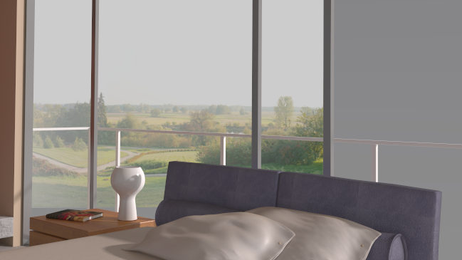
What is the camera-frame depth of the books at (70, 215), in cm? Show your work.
Edges: (46, 214), (102, 216)
Actual size across the line of sight ≈ 37.3 cm
Size in pixels = √((102 − 46)² + (216 − 214)²) = 56 px
Focal length ≈ 630 px
Depth = focal length × actual size / size in pixels = 630 × 37.3 / 56 = 419.6 cm
